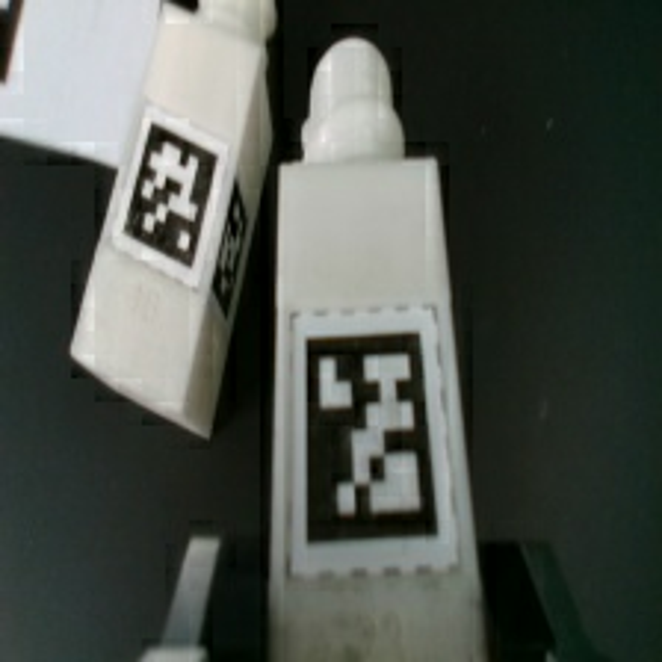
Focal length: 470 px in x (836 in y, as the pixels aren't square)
Query: Which of pixel (642,326) and pixel (143,270) is at the greater distance from the camera?
Result: pixel (642,326)
Query: depth of pixel (616,187)
Result: 16.2 centimeters
Query: I'm checking: pixel (512,184) further than 6.8 centimeters from the camera? Write 1 for yes and 0 for no.
Result: 1
Query: How far is pixel (580,93) from me, looking through this camera?
Result: 16.9 centimeters
Query: Camera-to-pixel (628,503) range?
Result: 14.4 centimeters
Query: Camera distance of pixel (589,344)?
Result: 15.2 centimeters
Query: Kindly provide the distance between pixel (512,184) and pixel (143,270).
Result: 12.0 centimeters
Query: Say how far pixel (580,93) is from pixel (628,503).
Result: 8.2 centimeters
